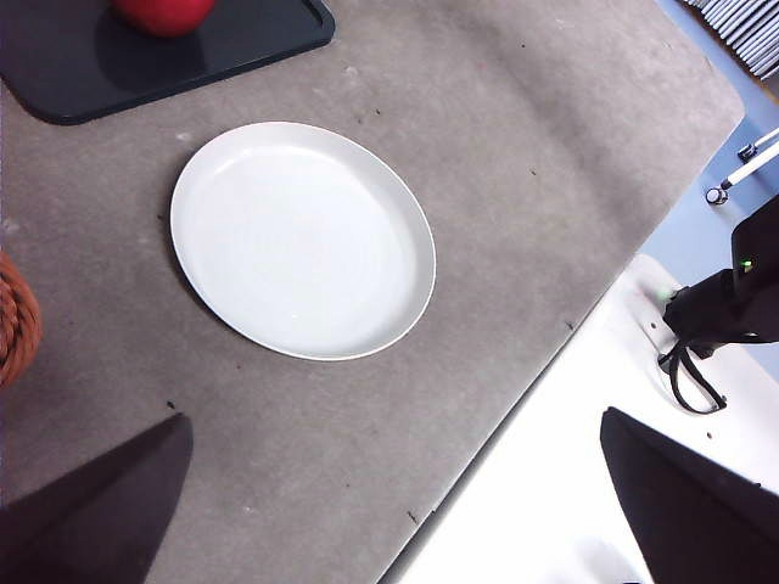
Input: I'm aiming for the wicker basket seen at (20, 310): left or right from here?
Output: left
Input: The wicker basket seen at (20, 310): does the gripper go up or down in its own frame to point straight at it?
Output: down
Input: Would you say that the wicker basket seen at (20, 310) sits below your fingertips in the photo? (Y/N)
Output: N
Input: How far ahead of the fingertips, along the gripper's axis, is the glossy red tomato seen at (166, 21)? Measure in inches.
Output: 13.0 in
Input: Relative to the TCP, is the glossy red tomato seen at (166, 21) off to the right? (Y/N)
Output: N
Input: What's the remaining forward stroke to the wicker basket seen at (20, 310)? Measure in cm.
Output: 11.9 cm
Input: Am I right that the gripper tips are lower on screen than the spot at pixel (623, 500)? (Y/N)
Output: N
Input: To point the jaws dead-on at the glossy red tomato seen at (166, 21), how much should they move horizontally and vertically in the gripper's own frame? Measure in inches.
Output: left 6.5 in / up 4.5 in
